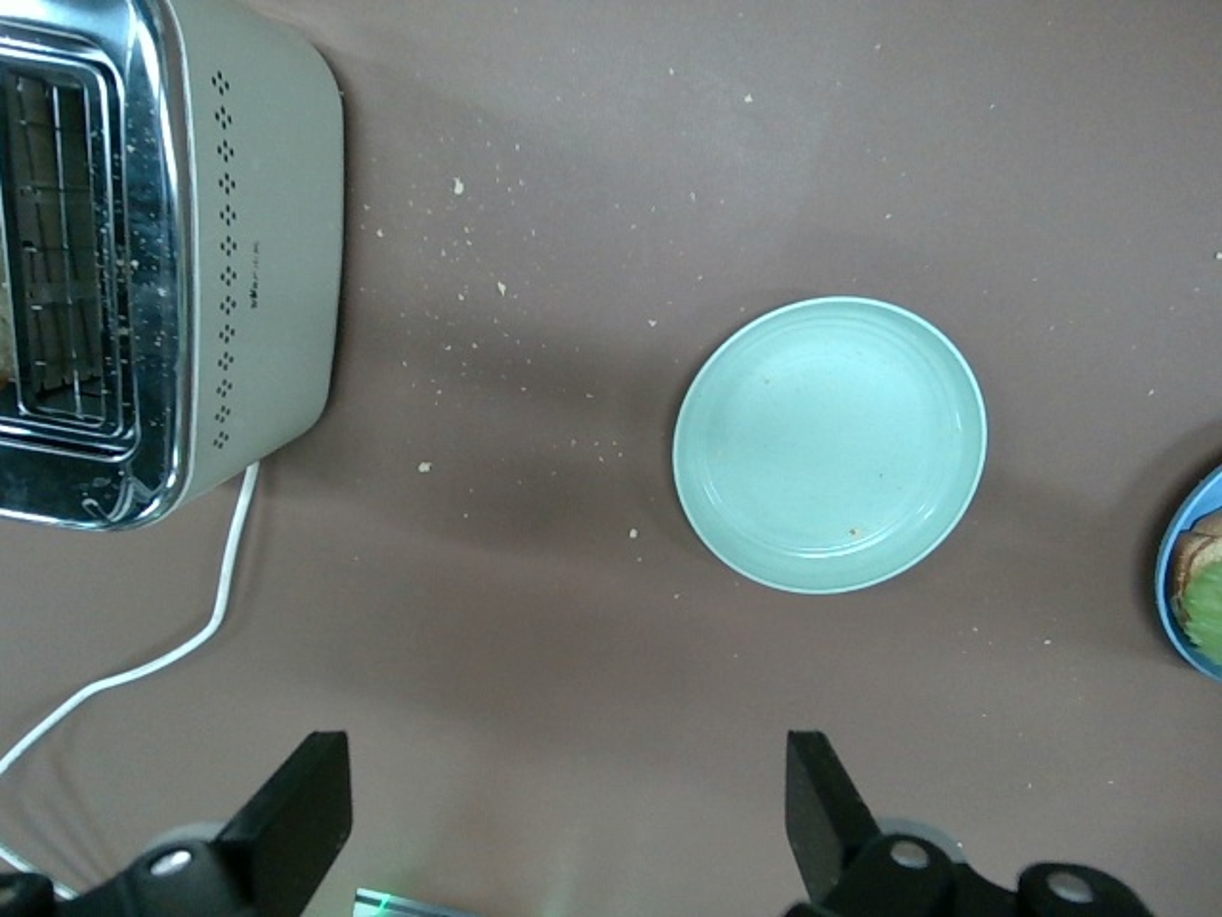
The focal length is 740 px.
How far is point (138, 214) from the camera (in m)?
0.289
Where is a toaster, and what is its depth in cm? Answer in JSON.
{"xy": [172, 128], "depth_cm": 28.3}
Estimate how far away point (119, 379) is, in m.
0.312
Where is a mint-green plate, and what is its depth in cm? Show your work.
Location: (833, 430)
Endpoints: (674, 446), (986, 446)
Apparent span = 986 - 674 = 312 px
Actual span ≈ 19.7 cm
Depth = focal length * actual span / apparent span = 740 * 19.7 / 312 = 46.7 cm
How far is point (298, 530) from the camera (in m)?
0.530
